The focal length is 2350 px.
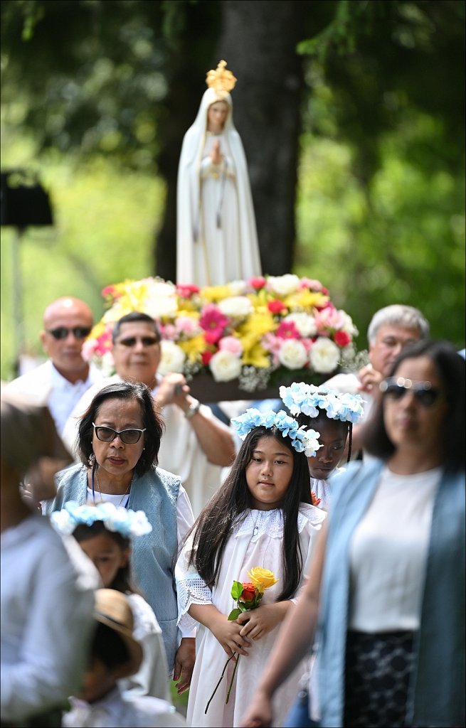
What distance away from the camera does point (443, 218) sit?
36.4m

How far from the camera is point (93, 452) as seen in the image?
9.84 meters

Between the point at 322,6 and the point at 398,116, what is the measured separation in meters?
6.19

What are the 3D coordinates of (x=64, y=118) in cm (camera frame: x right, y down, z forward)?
(-208, -303, 2903)

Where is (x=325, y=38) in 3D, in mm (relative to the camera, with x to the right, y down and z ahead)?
(726, -2555, 18469)

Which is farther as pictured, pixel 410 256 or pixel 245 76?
pixel 410 256

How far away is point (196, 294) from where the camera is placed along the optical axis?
15.4 metres

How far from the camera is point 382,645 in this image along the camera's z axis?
6437 millimetres

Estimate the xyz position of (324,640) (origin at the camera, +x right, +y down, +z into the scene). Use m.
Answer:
(0.25, 0.76, 6.47)

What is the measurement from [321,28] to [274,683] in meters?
18.0

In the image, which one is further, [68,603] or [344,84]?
[344,84]

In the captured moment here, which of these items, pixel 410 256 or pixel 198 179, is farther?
pixel 410 256

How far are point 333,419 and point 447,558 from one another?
15.0ft

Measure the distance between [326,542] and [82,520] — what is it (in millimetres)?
935

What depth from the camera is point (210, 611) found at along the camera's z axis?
30.2 ft

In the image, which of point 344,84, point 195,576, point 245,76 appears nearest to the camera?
point 195,576

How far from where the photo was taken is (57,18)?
84.6 feet

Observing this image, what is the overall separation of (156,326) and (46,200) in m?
12.0

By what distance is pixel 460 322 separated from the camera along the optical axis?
29750mm

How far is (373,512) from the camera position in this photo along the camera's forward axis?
6535 millimetres

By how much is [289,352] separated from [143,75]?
13.5m

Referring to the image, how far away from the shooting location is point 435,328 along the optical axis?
30.4 m

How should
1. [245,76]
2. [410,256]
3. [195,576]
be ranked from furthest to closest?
[410,256] → [245,76] → [195,576]
